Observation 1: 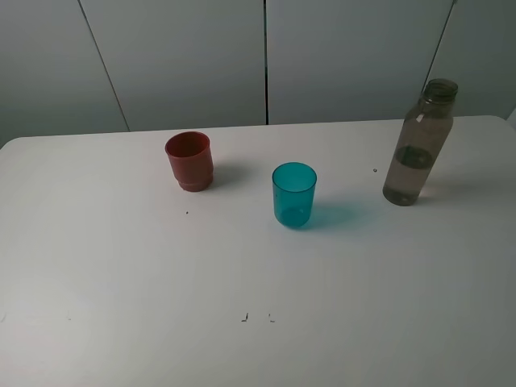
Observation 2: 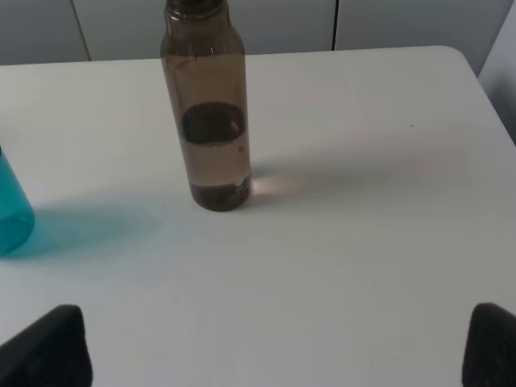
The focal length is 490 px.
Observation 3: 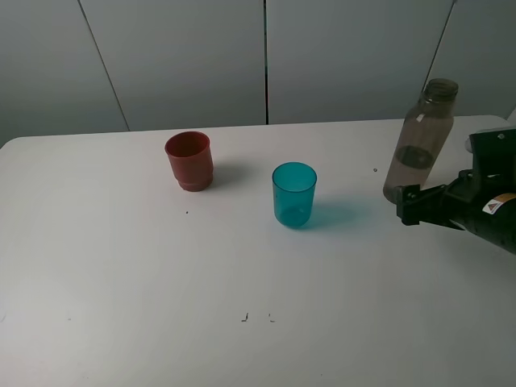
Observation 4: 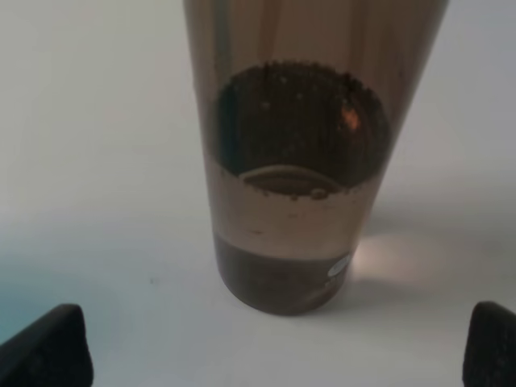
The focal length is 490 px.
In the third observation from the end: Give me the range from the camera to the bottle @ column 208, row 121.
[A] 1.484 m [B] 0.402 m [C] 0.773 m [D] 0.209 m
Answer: B
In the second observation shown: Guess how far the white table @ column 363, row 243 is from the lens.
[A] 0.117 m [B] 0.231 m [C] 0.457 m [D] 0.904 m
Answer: C
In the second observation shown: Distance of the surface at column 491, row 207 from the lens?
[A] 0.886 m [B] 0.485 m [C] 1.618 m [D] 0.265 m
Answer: B
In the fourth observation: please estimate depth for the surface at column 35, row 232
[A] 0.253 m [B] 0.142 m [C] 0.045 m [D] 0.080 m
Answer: A
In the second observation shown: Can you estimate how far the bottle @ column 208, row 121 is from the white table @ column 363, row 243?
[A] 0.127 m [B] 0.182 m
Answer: B
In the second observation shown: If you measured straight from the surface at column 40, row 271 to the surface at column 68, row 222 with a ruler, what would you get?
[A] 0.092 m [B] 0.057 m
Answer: B
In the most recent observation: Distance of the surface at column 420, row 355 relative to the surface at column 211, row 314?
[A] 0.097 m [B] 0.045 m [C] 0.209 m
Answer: A
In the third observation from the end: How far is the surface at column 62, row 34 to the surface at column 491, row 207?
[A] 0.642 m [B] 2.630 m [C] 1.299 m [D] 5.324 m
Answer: A
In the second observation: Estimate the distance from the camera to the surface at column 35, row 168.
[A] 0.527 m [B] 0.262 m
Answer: A
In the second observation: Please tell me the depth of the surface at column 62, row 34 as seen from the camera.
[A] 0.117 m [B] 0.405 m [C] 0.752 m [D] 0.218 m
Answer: C
